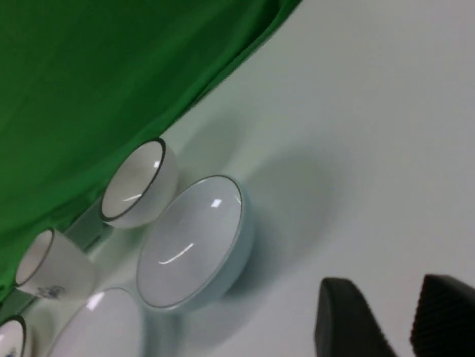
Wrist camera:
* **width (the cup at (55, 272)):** 6.8 centimeters
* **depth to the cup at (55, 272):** 51.3 centimeters
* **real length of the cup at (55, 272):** 9.6 centimeters
